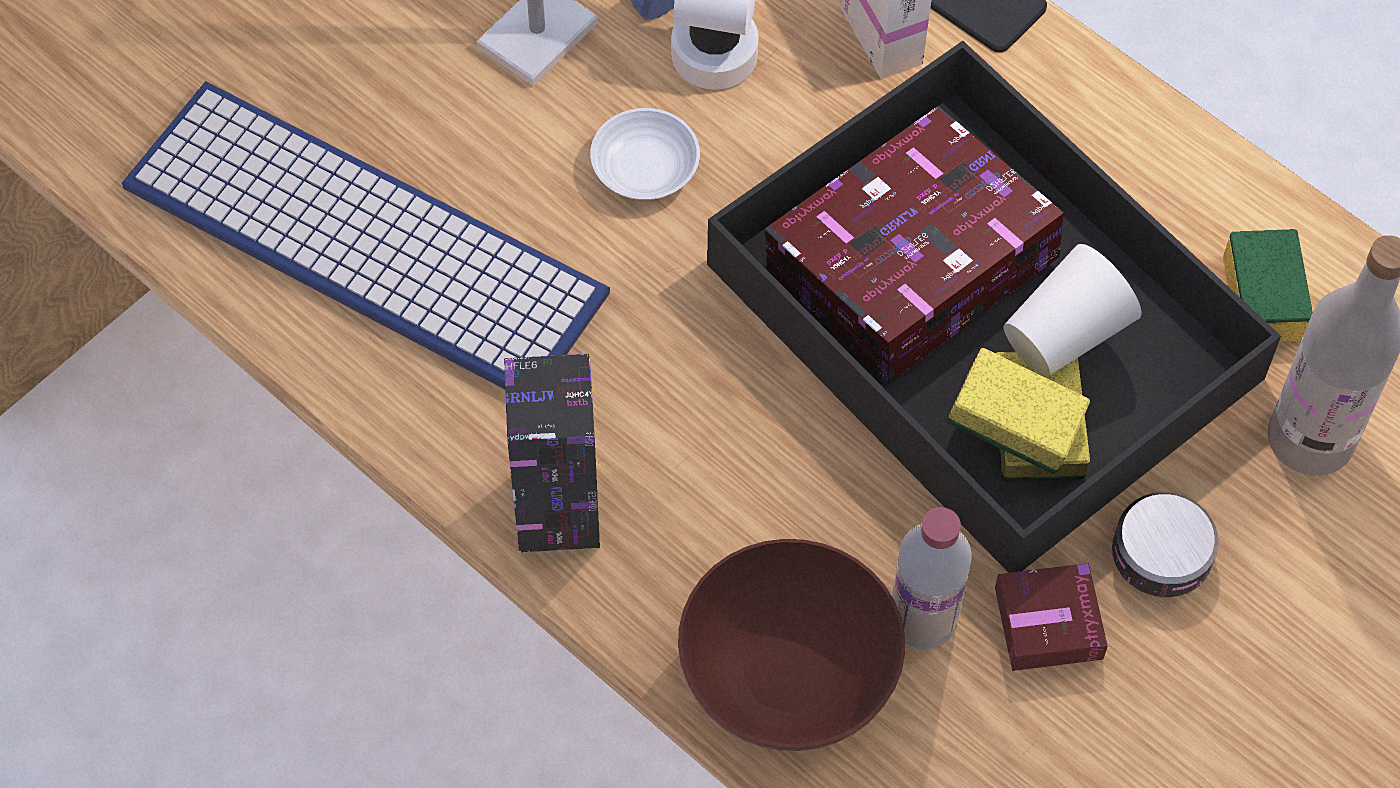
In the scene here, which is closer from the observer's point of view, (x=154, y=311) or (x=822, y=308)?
(x=822, y=308)

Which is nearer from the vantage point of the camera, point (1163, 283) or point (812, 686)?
point (812, 686)

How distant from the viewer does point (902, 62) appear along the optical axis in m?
2.580

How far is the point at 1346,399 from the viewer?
2276mm

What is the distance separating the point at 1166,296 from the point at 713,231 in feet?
1.337

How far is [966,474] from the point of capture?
230.6 cm

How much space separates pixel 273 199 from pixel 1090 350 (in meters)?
0.738

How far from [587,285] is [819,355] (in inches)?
8.60

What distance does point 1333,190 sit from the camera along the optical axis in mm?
3568

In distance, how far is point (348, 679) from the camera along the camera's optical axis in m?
3.227

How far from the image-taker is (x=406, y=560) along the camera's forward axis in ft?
10.830

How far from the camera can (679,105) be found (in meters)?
2.573

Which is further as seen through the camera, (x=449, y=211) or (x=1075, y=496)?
(x=449, y=211)

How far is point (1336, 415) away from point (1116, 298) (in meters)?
0.206

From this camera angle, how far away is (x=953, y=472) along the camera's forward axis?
2.315 m

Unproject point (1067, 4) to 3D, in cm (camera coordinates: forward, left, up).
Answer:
(370.7, -48.7, 51.7)

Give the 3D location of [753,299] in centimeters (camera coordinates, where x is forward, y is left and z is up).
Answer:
(244.9, -4.7, 8.3)
